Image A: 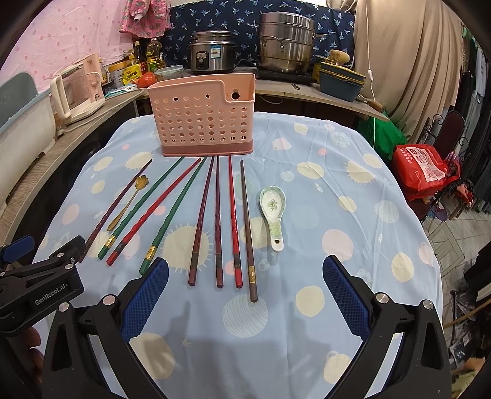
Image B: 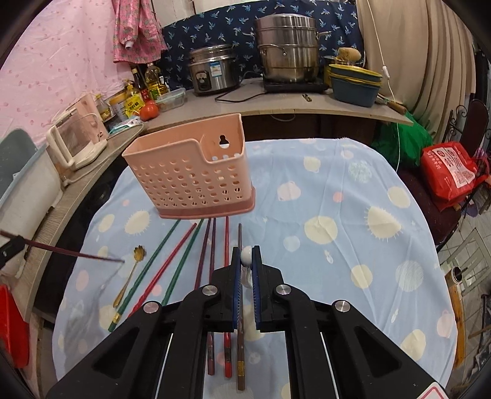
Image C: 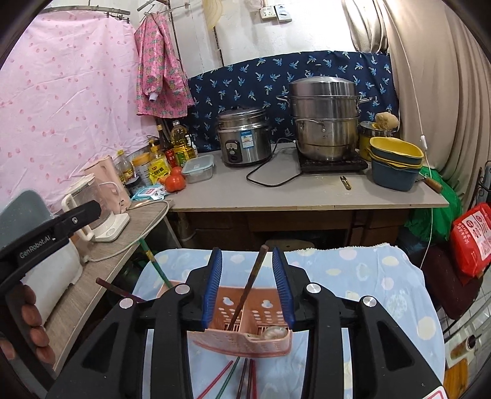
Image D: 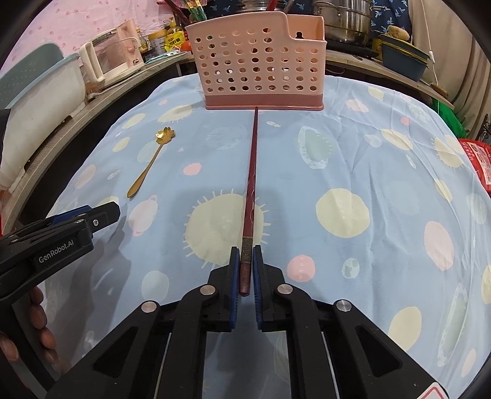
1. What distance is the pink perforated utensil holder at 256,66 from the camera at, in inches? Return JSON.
{"estimate_in": 7.9}
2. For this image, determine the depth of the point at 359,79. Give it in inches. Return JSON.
{"estimate_in": 20.3}
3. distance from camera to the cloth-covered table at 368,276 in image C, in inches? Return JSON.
{"estimate_in": 12.4}
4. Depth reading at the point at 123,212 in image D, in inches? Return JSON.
{"estimate_in": 6.5}
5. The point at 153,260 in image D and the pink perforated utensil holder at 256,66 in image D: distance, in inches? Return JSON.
{"estimate_in": 9.9}
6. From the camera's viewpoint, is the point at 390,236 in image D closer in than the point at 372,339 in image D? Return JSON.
{"estimate": false}
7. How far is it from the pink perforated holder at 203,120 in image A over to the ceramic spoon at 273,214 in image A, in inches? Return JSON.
{"estimate_in": 7.9}
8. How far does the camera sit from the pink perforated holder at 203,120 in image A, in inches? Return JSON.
{"estimate_in": 11.7}
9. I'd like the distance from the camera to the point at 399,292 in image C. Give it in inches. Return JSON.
{"estimate_in": 10.1}
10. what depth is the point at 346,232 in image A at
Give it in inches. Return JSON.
{"estimate_in": 9.4}
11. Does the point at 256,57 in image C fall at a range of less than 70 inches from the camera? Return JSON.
{"estimate": true}
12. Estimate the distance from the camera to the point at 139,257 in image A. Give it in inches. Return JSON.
{"estimate_in": 8.2}
